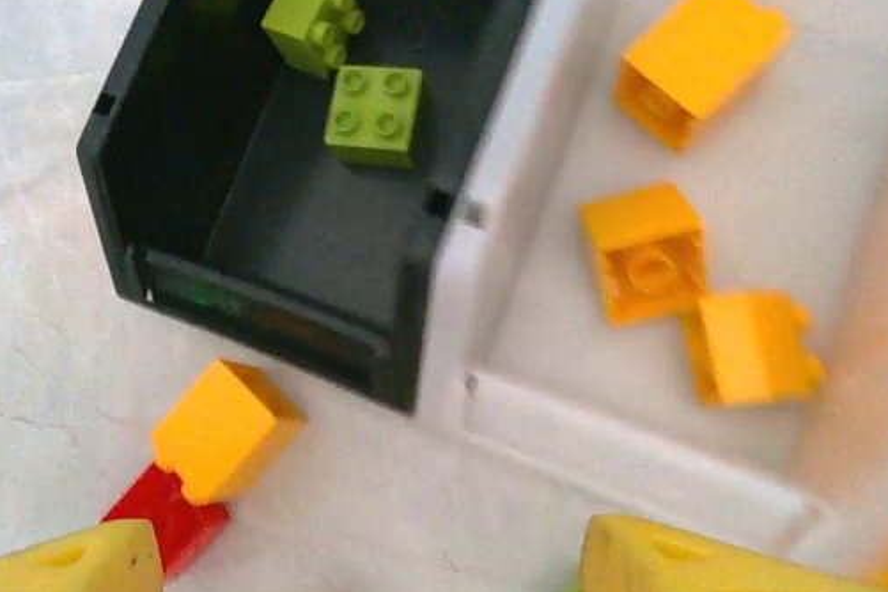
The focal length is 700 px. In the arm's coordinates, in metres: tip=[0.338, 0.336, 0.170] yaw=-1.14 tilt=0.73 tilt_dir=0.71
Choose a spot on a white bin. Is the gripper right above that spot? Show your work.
White bin: pixel (543, 93)
Spot straight below the gripper: (475, 498)
Error right in the image ≈ 0.030 m
Error up in the image ≈ 0.105 m
Image right, in the arm's axes = (cos(yaw), sin(yaw)) = (cos(-1.14), sin(-1.14)) = (0.418, -0.909)
Image up, in the arm's axes = (-sin(yaw), cos(yaw)) = (0.909, 0.418)
Move = error right · image right + error up · image up = 0.030 · (0.418, -0.909) + 0.105 · (0.909, 0.418) = (0.108, 0.017) m
Goal = tip + move = (0.338, 0.336) + (0.108, 0.017) = (0.446, 0.353) m
Distance to move = √(0.108² + 0.017²) = 0.109 m
Lined up (within 0.02 m)? 0.109 ≥ 0.02, so no
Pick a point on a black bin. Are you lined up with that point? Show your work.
Black bin: pixel (153, 130)
Spot straight below the gripper: (475, 498)
Error right in the image ≈ -0.096 m
Error up in the image ≈ 0.121 m
Image right, in the arm's axes = (cos(yaw), sin(yaw)) = (cos(-1.14), sin(-1.14)) = (0.418, -0.909)
Image up, in the arm's axes = (-sin(yaw), cos(yaw)) = (0.909, 0.418)
Move = error right · image right + error up · image up = -0.096 · (0.418, -0.909) + 0.121 · (0.909, 0.418) = (0.070, 0.138) m
Goal = tip + move = (0.338, 0.336) + (0.070, 0.138) = (0.408, 0.474) m
Distance to move = √(0.070² + 0.138²) = 0.155 m
Lined up (within 0.02 m)? 0.155 ≥ 0.02, so no
